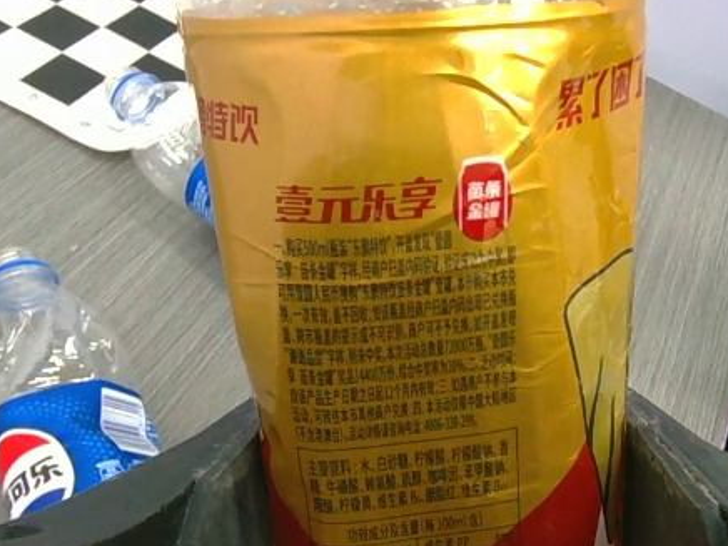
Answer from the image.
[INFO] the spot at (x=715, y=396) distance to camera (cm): 41.4
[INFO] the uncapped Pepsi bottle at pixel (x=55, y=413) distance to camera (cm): 30.0
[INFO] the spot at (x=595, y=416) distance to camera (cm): 9.7
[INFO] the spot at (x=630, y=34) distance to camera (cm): 8.6
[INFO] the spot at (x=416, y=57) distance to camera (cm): 7.6
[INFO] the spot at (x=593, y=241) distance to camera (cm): 8.8
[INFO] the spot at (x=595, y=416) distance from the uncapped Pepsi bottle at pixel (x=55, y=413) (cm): 25.7
